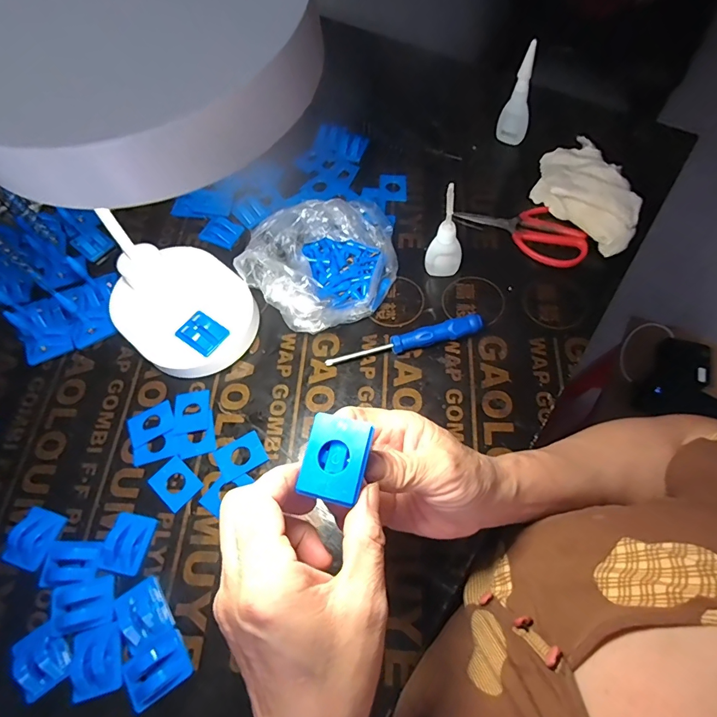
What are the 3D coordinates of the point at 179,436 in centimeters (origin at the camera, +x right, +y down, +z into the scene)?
(-16.3, 7.3, 38.8)

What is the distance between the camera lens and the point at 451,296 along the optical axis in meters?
0.44

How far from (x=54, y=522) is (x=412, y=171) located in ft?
1.69

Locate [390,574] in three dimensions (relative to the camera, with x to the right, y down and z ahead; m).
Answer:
(0.025, 0.167, 0.315)

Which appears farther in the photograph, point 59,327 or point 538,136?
point 538,136

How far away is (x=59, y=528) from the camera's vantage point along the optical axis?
0.36 metres

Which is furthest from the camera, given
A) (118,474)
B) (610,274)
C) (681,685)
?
(610,274)

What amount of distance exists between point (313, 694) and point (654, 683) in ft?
0.47

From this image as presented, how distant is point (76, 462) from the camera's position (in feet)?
1.27

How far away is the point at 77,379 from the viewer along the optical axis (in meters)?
0.43

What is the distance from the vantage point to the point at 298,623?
0.544 ft

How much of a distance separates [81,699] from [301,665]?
251mm

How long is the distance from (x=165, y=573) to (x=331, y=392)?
0.20 metres

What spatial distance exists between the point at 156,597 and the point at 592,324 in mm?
457

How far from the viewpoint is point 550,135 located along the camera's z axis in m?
0.52

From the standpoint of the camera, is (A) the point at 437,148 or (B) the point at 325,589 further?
(A) the point at 437,148

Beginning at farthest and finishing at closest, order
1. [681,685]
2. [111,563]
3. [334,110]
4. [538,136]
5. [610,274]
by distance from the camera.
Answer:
[334,110], [538,136], [610,274], [111,563], [681,685]

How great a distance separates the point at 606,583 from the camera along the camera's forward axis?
8.65 inches

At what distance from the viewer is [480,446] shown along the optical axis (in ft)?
1.19

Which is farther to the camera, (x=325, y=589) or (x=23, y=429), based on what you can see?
(x=23, y=429)

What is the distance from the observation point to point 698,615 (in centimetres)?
17.7

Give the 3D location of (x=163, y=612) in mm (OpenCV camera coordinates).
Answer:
(-151, 197, 322)

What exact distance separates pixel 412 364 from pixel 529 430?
0.400 ft
